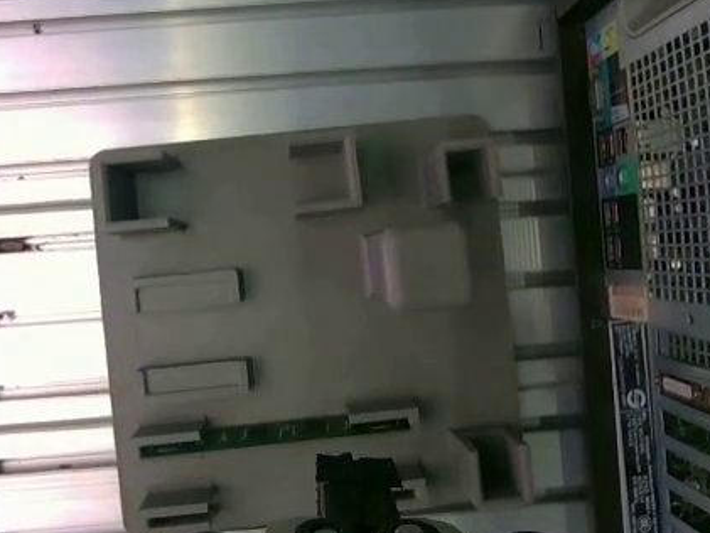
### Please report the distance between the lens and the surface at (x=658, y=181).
It's about 0.304 meters away.

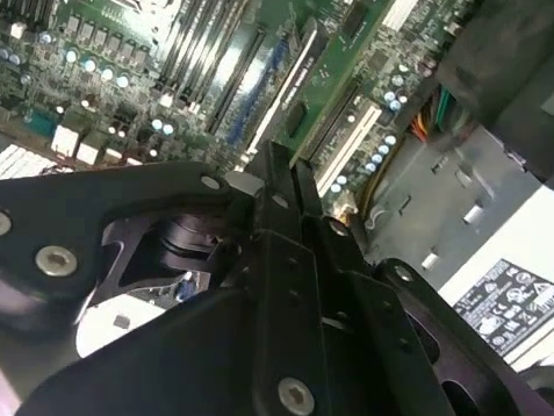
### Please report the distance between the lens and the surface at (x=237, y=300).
It's about 0.089 meters away.

